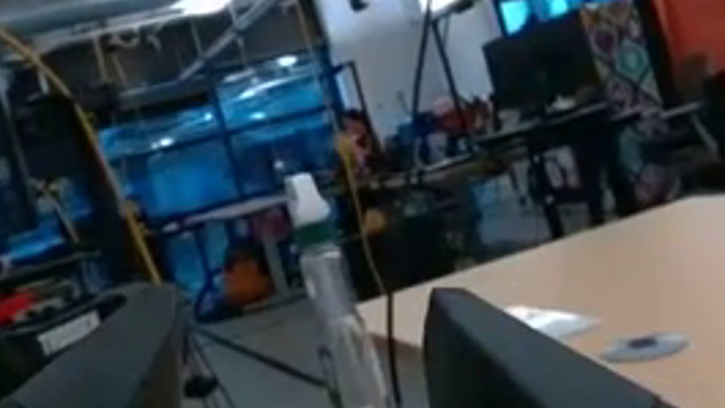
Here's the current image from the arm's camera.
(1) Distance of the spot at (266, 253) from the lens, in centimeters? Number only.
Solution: 592.1
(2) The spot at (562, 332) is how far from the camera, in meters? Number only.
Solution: 0.988
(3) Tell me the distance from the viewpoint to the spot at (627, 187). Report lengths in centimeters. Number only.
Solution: 513.6
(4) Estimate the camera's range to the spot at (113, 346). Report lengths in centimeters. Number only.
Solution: 8.7
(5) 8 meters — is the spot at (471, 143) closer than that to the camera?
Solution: yep
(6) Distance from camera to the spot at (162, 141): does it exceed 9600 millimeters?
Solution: nope
